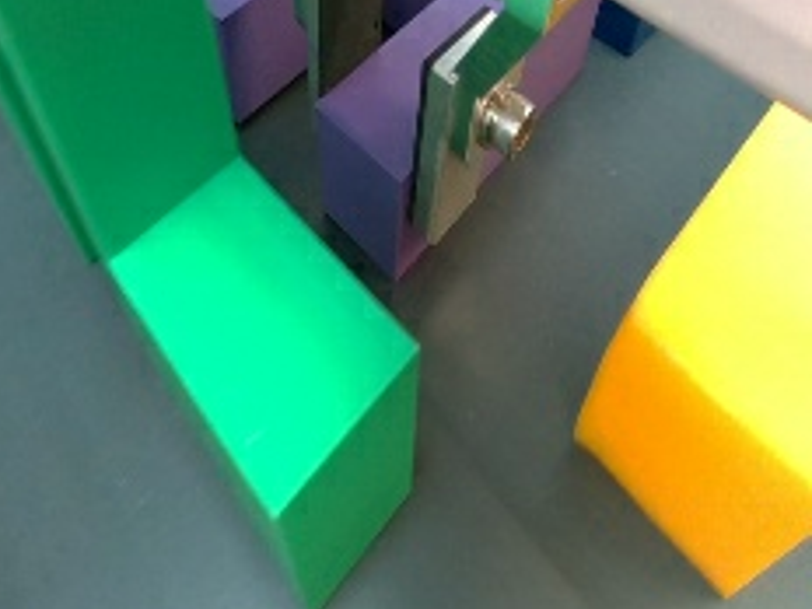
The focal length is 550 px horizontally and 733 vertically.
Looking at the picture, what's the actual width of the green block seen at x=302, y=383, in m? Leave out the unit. 0.031
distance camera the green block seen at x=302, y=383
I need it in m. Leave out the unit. 0.086
